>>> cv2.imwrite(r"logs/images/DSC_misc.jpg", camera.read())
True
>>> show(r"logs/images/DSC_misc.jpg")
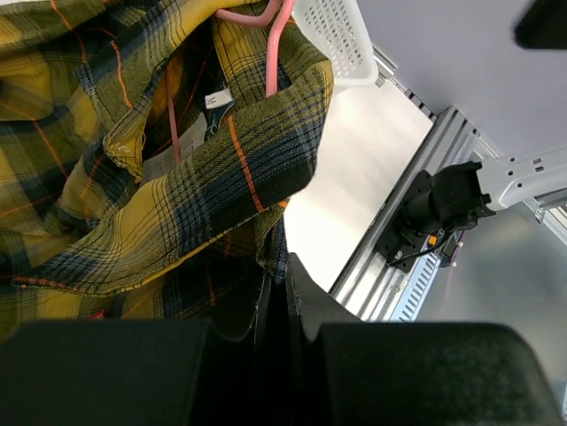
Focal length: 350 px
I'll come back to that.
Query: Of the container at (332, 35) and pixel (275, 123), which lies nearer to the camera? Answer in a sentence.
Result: Pretty sure it's pixel (275, 123).
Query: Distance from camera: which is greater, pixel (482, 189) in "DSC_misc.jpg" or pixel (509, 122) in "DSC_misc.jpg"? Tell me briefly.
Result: Pixel (509, 122) in "DSC_misc.jpg", by depth.
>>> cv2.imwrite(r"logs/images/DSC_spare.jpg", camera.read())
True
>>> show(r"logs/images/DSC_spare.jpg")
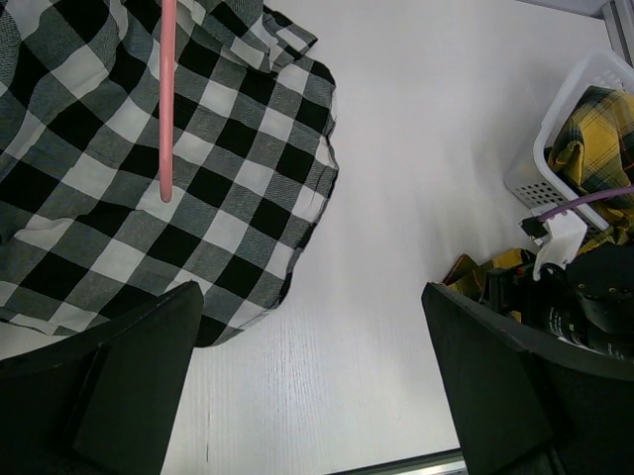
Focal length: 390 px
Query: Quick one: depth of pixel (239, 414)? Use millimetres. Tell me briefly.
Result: 417 millimetres, roughly.
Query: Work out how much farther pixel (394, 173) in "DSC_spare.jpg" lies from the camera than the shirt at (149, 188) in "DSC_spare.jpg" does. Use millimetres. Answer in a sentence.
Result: I'd say 116 millimetres.
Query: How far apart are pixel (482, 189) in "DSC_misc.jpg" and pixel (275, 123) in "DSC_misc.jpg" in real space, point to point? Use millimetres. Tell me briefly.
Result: Close to 424 millimetres.
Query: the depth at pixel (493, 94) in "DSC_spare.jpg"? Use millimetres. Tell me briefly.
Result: 618 millimetres or so.
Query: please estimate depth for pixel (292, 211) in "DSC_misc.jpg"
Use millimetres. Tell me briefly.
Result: Maybe 510 millimetres.
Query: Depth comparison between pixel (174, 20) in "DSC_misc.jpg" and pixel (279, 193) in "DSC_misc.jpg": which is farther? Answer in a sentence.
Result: The farther one is pixel (174, 20) in "DSC_misc.jpg".
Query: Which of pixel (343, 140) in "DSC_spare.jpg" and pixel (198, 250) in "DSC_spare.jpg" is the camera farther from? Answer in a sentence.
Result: I think pixel (343, 140) in "DSC_spare.jpg".
